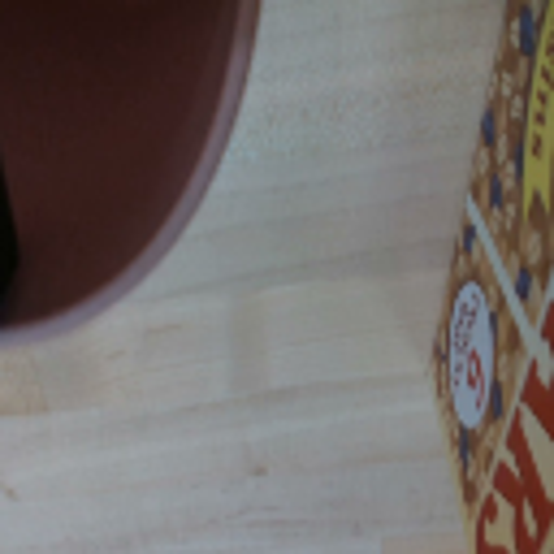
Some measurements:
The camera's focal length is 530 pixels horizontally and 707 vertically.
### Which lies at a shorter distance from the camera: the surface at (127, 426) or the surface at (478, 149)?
the surface at (478, 149)

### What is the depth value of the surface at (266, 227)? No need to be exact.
173 millimetres

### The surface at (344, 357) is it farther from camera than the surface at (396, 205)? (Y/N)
Y

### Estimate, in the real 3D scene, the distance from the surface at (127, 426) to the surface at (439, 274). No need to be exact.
126 millimetres

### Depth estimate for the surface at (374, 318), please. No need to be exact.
190 millimetres

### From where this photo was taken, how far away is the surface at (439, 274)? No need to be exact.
182 millimetres

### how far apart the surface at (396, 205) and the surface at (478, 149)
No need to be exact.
27 millimetres

